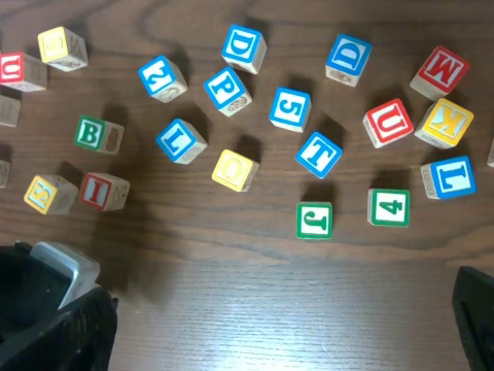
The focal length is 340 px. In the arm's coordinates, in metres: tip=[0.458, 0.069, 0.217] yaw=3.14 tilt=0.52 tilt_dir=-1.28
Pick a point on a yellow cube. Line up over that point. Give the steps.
Yellow cube: at (448, 117)
Going straight down, the gripper lands at: (310, 239)
Error right in the image ≈ 0.113 m
Error up in the image ≈ 0.100 m
Image right, in the arm's axes = (cos(yaw), sin(yaw)) = (cos(3.14), sin(3.14)) = (-1.000, 0.002)
Image up, in the arm's axes = (-sin(yaw), cos(yaw)) = (-0.002, -1.000)
Move = error right × image right + error up × image up = 0.113 × (-1.000, 0.002) + 0.100 × (-0.002, -1.000) = (-0.113, -0.100) m
New position = tip + move = (0.458, 0.069) + (-0.113, -0.100) = (0.345, -0.031) m
Distance to move = √((-0.113)² + (-0.100)²) = 0.151 m
Lined up before moving (within 0.02 m)? 0.151 ≥ 0.02, so no
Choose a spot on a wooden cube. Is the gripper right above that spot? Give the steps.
Wooden cube: at (50, 196)
Going straight down, the gripper lands at: (310, 239)
Error right in the image ≈ -0.254 m
Error up in the image ≈ 0.036 m
Image right, in the arm's axes = (cos(yaw), sin(yaw)) = (cos(3.14), sin(3.14)) = (-1.000, 0.002)
Image up, in the arm's axes = (-sin(yaw), cos(yaw)) = (-0.002, -1.000)
Move = error right × image right + error up × image up = -0.254 × (-1.000, 0.002) + 0.036 × (-0.002, -1.000) = (0.254, -0.037) m
New position = tip + move = (0.458, 0.069) + (0.254, -0.037) = (0.712, 0.032) m
Distance to move = √(0.254² + (-0.037)²) = 0.257 m
Lined up (within 0.02 m)? 0.257 ≥ 0.02, so no
